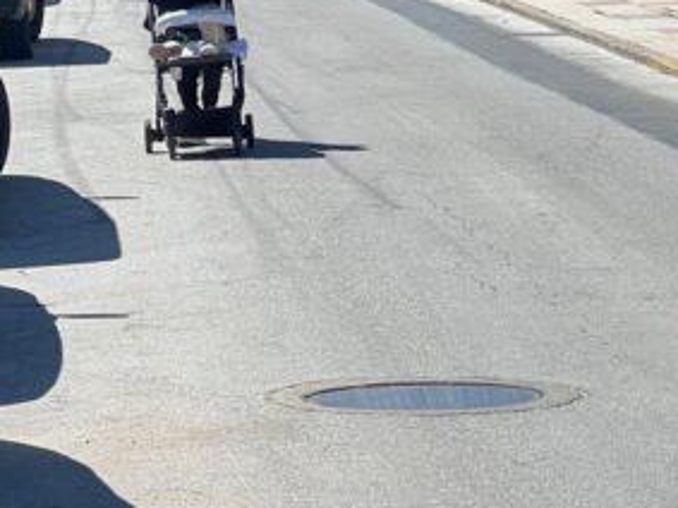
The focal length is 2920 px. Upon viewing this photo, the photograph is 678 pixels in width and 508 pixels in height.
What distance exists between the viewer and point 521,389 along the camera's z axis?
9.74 meters

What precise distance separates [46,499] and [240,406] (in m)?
1.44

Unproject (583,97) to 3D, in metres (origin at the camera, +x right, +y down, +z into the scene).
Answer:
(1.84, -1.18, 21.94)

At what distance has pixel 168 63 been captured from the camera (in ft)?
56.3

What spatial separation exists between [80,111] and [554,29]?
10225mm

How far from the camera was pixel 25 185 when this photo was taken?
16273mm

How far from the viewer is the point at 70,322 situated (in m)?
11.4

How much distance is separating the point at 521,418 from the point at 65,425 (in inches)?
56.2

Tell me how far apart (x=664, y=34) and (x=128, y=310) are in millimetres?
16841

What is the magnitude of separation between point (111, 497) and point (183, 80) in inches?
372

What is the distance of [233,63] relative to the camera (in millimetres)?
17087

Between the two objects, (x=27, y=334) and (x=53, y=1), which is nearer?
(x=27, y=334)

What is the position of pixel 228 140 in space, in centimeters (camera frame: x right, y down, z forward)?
(-69, -72, 1854)

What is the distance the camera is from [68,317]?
455 inches

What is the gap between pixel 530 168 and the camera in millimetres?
16725

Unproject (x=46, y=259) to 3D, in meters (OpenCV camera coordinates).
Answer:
(-1.31, 0.02, 13.28)

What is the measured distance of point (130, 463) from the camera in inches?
341

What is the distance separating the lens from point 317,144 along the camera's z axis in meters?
18.1

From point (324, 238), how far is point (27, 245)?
54.5 inches
